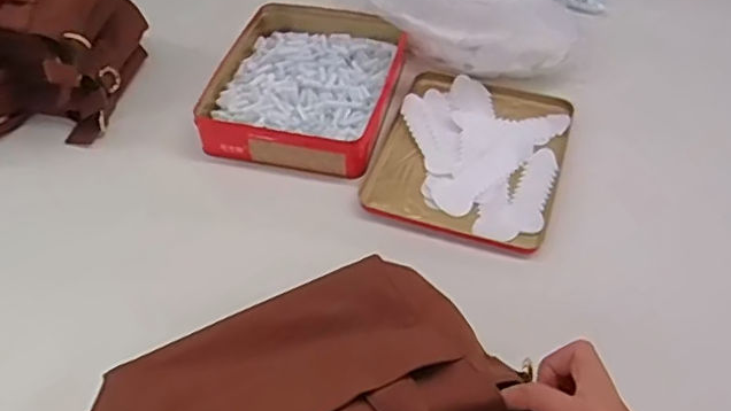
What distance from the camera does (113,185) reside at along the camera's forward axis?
2.475ft

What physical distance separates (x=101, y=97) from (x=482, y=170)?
17.64 inches

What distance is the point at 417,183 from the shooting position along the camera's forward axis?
73.5 cm

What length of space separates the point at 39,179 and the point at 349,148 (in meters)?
0.348

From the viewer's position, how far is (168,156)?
2.550ft

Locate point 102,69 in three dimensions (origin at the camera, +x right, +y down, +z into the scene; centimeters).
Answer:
(-30.9, -16.0, 79.8)

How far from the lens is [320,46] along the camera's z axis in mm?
870

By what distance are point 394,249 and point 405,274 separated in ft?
0.369

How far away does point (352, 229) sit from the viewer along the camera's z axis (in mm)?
701

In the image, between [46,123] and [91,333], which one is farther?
[46,123]

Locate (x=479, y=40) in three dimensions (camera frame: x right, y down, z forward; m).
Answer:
(0.138, -0.199, 0.803)

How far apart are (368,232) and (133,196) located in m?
0.266

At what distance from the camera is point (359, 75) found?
0.830 metres

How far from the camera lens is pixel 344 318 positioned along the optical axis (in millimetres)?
532

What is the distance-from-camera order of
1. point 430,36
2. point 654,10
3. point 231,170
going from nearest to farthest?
point 231,170 < point 430,36 < point 654,10

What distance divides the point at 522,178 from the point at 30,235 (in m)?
0.527

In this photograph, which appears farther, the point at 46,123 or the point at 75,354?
the point at 46,123

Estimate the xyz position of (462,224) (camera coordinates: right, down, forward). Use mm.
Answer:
(102, 20, 697)

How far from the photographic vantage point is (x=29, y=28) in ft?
2.432

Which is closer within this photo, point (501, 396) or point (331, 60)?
point (501, 396)

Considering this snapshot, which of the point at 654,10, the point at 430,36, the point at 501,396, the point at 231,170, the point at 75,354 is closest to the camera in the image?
the point at 501,396

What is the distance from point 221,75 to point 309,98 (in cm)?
11.4

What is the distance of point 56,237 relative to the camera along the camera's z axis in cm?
70.4
